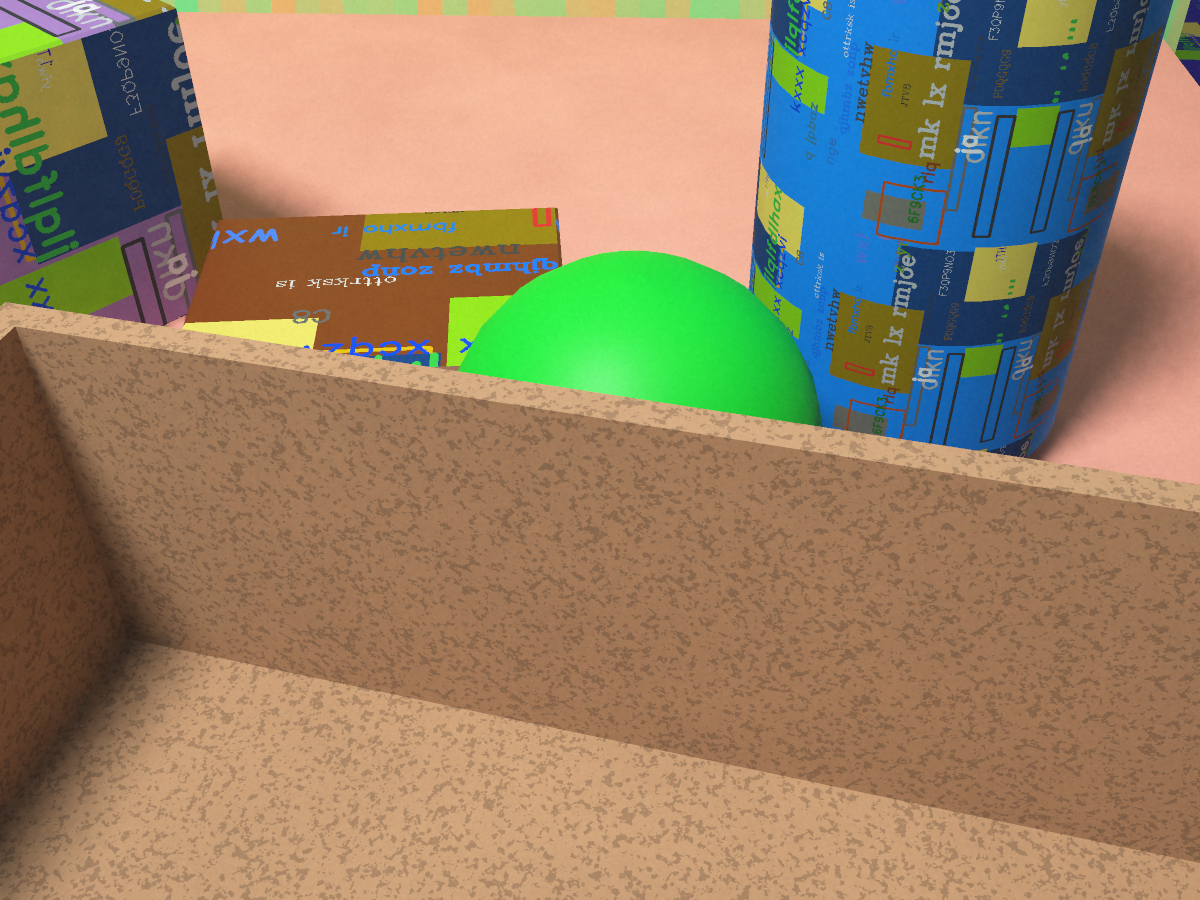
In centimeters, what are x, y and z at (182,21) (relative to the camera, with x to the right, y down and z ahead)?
(-16.5, -16.9, 49.8)

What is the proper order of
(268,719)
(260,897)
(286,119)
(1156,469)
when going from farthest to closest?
(286,119) → (1156,469) → (268,719) → (260,897)

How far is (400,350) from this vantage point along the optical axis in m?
0.274

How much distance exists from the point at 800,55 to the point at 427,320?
3.97 inches

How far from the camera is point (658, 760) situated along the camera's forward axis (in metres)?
0.220

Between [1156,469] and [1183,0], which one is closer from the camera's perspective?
[1156,469]

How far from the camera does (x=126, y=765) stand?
220 mm

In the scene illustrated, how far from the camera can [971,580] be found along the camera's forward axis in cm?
17.9

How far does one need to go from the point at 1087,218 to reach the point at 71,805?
211 millimetres

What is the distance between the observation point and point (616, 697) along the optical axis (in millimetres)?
216

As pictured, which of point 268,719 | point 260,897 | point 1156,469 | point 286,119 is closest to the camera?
point 260,897

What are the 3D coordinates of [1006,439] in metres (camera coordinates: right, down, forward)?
(0.086, -0.002, 0.269)

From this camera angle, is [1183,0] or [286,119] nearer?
[286,119]

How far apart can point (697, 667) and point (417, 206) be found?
0.718 ft

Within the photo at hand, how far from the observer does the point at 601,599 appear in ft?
0.661

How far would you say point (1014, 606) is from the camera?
180mm

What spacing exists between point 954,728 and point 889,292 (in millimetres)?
87

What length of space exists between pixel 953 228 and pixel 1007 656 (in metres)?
0.085

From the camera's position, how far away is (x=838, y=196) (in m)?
0.239

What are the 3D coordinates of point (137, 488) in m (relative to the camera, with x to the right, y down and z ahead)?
(-0.078, 0.007, 0.214)

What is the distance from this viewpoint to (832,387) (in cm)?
26.4

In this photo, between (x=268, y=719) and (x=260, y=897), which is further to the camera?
(x=268, y=719)
